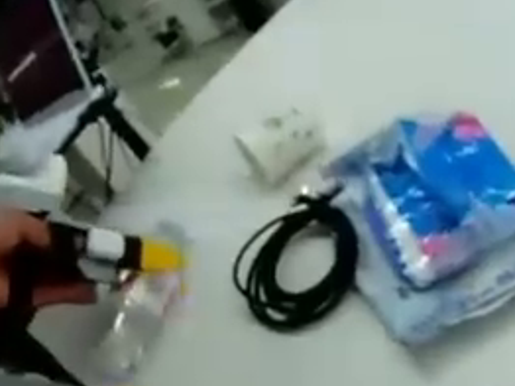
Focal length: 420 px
Input: From this photo, how wide is the cup at (282,142)? (Unit: centimetres) No need to be exact. Don't use digits.
Output: six centimetres
Input: What's nearer the camera in this picture, the cup at (282,142) or the blue packet at (449,211)?
Output: the blue packet
Input: Please, the length of the cup at (282,142)? (Unit: centimetres) No need to be exact. Don't use digits.
Output: eight centimetres
Input: Could you estimate how far the bottle at (134,310) is from the camera? (Unit: centimetres) No need to be exact. Don't use digits.
Output: forty centimetres
